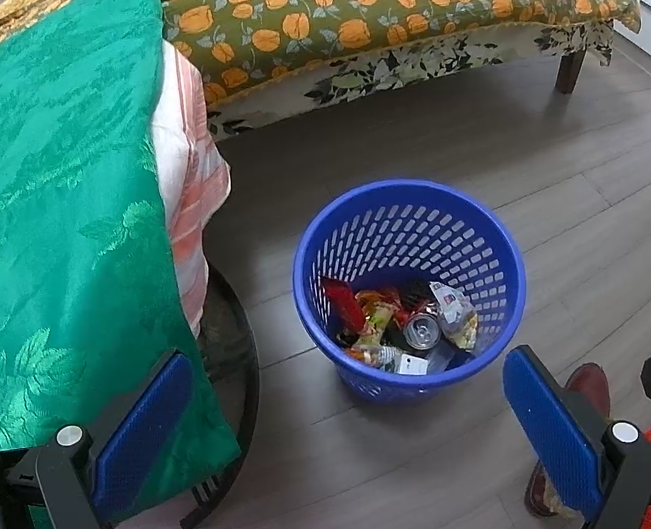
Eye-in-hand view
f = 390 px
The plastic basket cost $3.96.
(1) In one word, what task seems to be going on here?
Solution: Cleaning
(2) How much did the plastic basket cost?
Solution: The plastic basket cost $3.96.
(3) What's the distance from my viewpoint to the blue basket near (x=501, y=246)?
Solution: 0.415 m.
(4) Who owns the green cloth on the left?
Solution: Can't tell from the photo.
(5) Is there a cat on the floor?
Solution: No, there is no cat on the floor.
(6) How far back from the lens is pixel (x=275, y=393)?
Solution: 0.596 m.
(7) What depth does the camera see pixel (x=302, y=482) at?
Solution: 0.518 m.
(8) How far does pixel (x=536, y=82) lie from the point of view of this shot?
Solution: 0.979 m.
